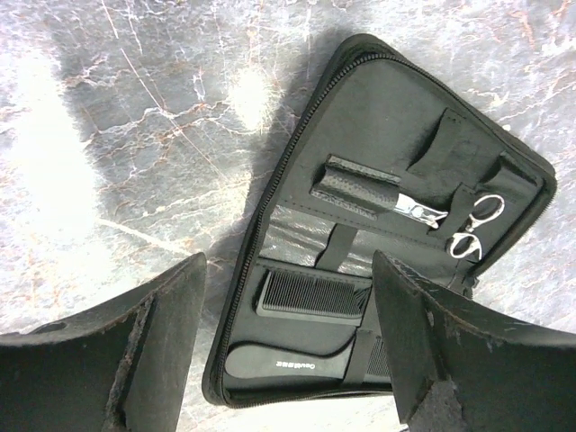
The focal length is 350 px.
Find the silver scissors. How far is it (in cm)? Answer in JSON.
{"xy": [461, 238], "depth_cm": 25.4}
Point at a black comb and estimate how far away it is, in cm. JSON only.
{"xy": [291, 296], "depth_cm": 21.0}
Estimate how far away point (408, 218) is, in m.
0.229
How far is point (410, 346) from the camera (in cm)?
10.3
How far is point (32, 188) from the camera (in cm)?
14.4
